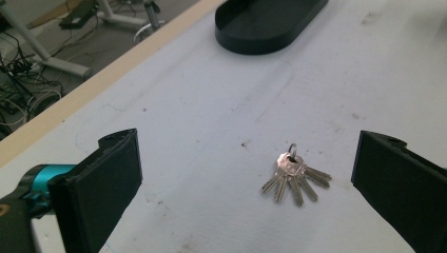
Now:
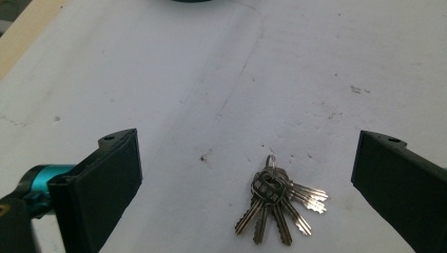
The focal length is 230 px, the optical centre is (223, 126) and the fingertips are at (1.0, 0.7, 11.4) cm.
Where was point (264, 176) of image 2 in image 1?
[286, 157]
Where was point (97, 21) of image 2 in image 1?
[181, 58]
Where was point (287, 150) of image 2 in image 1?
[304, 146]
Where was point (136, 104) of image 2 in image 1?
[200, 108]
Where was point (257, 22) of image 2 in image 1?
[289, 71]
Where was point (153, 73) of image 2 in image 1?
[215, 91]
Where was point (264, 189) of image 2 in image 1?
[285, 164]
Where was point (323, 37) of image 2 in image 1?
[334, 83]
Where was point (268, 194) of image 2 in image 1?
[288, 168]
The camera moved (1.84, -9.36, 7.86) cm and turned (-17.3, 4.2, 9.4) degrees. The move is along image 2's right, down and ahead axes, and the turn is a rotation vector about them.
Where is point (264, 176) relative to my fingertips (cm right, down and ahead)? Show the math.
In image 1: (286, 157)
Lens distortion: small
With the camera's turn undone = (286, 157) rotated by (17.3, -4.2, -9.4) degrees = (267, 78)
Parallax in y = 78 - 176 = -98 px
Pixels from centre = 78 - 126 = -48 px
Depth = (focal length * move down - pixels from centre * move ahead) / parallax = (230 * (-9.36) - (-48) * 7.86) / (-98) = (-2152.8 - (-377.28)) / (-98) = -1775.52 / (-98) = 18.1 cm
Right of the camera = (x - centre x) * depth / focal length = (264 - 223) * 18.1 / 230 = 3.2 cm
Down from the camera = (y - centre y) * depth / focal length = (176 - 126) * 18.1 / 230 = 3.9 cm
From the fingertips = (right, down, depth) - fingertips = (3.2, 3.9, 18.1) - (1.0, 0.7, 11.4) = (2.2, 3.2, 6.7) cm
Between the fingers? no
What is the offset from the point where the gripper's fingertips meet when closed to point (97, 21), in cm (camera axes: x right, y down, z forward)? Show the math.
In image 1: (181, 58)
Lens distortion: small
With the camera's turn undone = (181, 58) rotated by (17.3, -4.2, -9.4) degrees = (137, -19)
Parallax in x = 137 - 97 = 40 px
Pixels from centre = 137 - 223 = -86 px
Depth = (focal length * move right - pixels from centre * move ahead) / parallax = (230 * 1.84 - (-86) * 7.86) / 40 = (423.2 - (-675.96)) / 40 = 1099.16 / 40 = 27.5 cm
Right of the camera: about -15.3 cm
Down from the camera: about -12.7 cm
From the fingertips = (right, down, depth) - fingertips = (-15.3, -12.7, 27.5) - (1.0, 0.7, 11.4) = (-16.3, -13.4, 16.1) cm
Between the fingers? no
